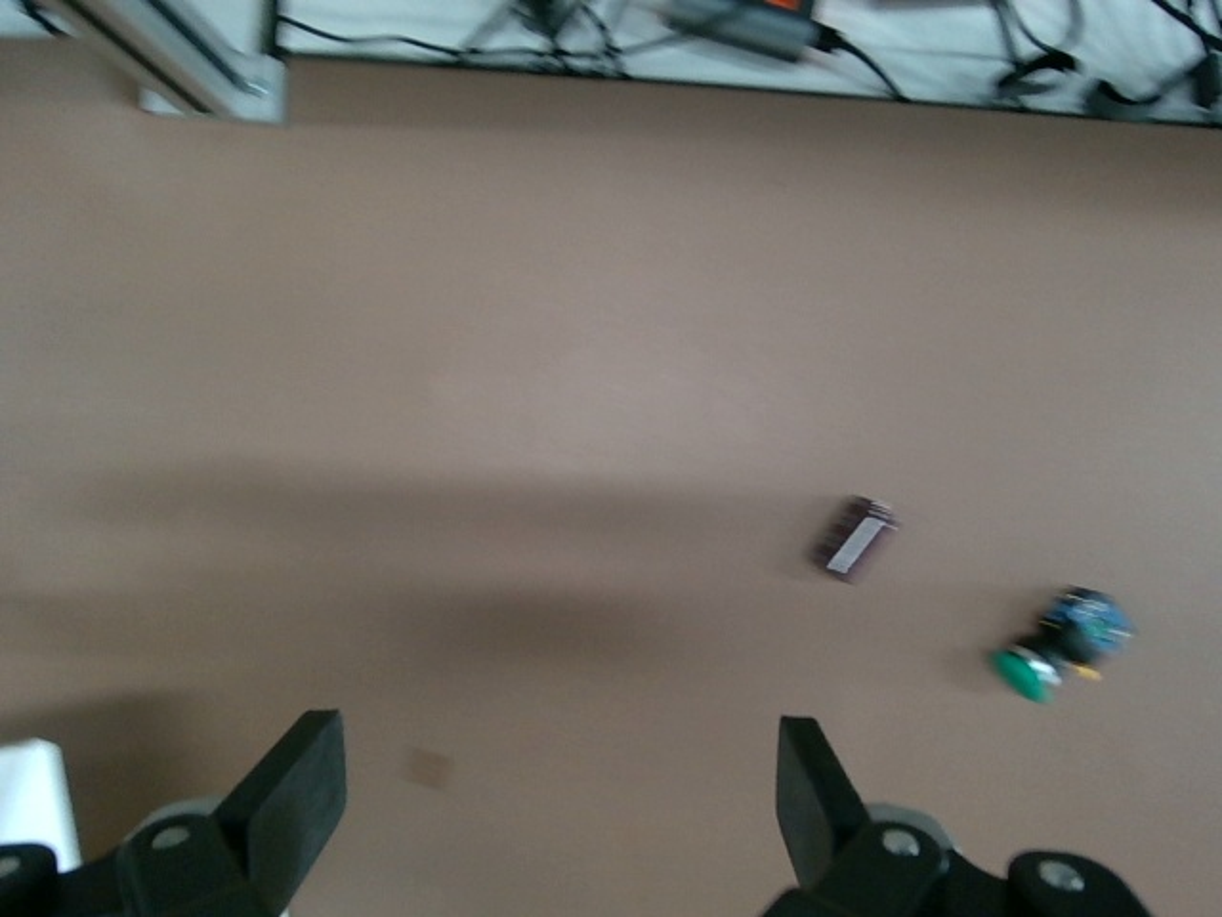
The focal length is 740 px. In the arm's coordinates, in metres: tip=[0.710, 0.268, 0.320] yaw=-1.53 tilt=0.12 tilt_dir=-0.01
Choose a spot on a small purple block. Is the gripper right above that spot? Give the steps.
Small purple block: pixel (856, 535)
Where the gripper would land: (591, 554)
Offset right in the picture ≈ 0.168 m
Offset up in the picture ≈ 0.013 m
Picture right, in the arm's axes = (cos(yaw), sin(yaw)) = (cos(-1.53), sin(-1.53)) = (0.041, -0.999)
Picture up, in the arm's axes = (-sin(yaw), cos(yaw)) = (0.999, 0.041)
Move = offset right × picture right + offset up × picture up = 0.168 × (0.041, -0.999) + 0.013 × (0.999, 0.041) = (0.020, -0.167) m
New position = tip + move = (0.710, 0.268) + (0.020, -0.167) = (0.730, 0.101) m
Length of the move = √(0.020² + (-0.167)²) = 0.168 m
Lined up (within 0.02 m)? 0.168 ≥ 0.02, so no
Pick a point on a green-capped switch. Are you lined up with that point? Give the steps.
Green-capped switch: pixel (1064, 642)
Where the gripper would land: (591, 554)
Offset right in the picture ≈ 0.303 m
Offset up in the picture ≈ -0.057 m
Picture right, in the arm's axes = (cos(yaw), sin(yaw)) = (cos(-1.53), sin(-1.53)) = (0.041, -0.999)
Picture up, in the arm's axes = (-sin(yaw), cos(yaw)) = (0.999, 0.041)
Move = offset right × picture right + offset up × picture up = 0.303 × (0.041, -0.999) + (-0.057) × (0.999, 0.041) = (-0.045, -0.305) m
New position = tip + move = (0.710, 0.268) + (-0.045, -0.305) = (0.665, -0.037) m
Length of the move = √((-0.045)² + (-0.305)²) = 0.308 m
Lined up (within 0.02 m)? 0.308 ≥ 0.02, so no
